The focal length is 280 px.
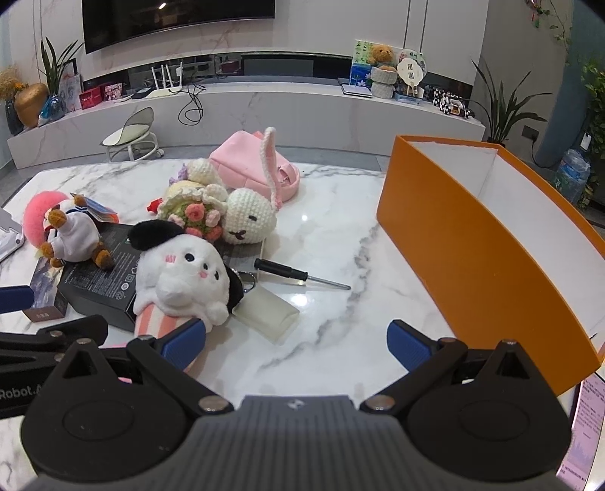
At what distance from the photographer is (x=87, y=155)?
1422mm

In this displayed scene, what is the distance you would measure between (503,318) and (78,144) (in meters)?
2.15

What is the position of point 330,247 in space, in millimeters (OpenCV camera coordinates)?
(37, -7, 319)

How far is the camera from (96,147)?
138.5 cm

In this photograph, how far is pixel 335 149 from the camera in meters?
1.41

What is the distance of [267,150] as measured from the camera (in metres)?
0.25

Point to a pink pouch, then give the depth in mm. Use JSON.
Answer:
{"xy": [246, 162], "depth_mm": 348}

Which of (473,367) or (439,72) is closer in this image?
(473,367)

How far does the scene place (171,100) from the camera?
1214 millimetres

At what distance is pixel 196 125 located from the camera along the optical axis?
132.7cm

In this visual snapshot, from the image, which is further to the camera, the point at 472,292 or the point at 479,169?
the point at 479,169

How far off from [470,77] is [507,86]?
29.7cm

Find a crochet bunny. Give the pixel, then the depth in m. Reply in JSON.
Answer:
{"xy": [246, 215], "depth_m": 0.250}

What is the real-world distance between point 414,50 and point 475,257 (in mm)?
1574

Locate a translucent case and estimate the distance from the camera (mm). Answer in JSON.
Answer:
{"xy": [269, 314], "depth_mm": 237}

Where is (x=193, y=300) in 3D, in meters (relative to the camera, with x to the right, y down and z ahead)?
(-0.067, 0.030, 0.174)

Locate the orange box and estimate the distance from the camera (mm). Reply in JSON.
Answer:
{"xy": [480, 246], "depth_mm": 194}

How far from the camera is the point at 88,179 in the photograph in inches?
16.78

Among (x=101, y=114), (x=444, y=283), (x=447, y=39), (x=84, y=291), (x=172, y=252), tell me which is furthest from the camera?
(x=101, y=114)

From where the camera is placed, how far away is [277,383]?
205 millimetres

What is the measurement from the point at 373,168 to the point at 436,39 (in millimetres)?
904

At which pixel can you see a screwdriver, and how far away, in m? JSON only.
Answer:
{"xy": [299, 274], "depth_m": 0.267}
